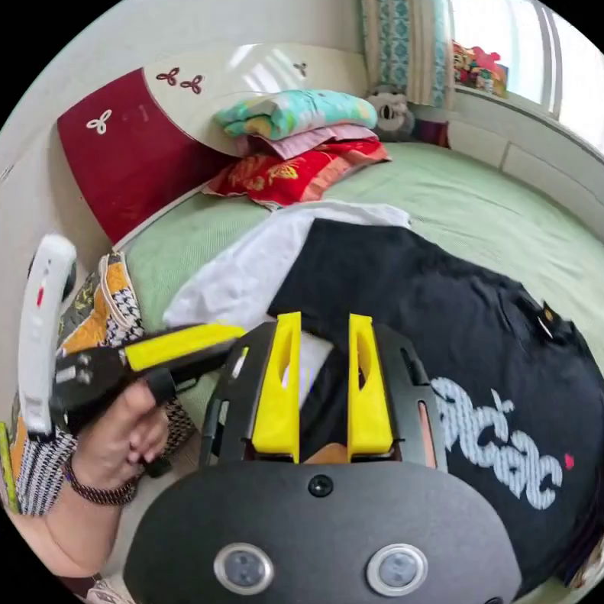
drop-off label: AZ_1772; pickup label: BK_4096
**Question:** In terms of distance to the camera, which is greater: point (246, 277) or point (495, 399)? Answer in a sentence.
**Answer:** Point (246, 277) is deeper.

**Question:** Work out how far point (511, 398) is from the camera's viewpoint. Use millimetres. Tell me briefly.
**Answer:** Somewhere near 168 mm.

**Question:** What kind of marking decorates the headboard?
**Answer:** It has small three-petaled motifs on it.

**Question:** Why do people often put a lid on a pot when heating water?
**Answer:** The lid traps heat, so the water boils faster.

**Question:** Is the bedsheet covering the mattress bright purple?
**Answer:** No, the bedsheet is pale green.

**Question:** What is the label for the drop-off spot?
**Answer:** AZ_1772

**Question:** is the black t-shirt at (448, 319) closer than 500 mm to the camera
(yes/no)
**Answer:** yes

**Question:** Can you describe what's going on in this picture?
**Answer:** A person holds a gripper with yellow jaws near a bed where clothes are laid out, with another gripper in the foreground and pillows and bedding stacked by the headboard.

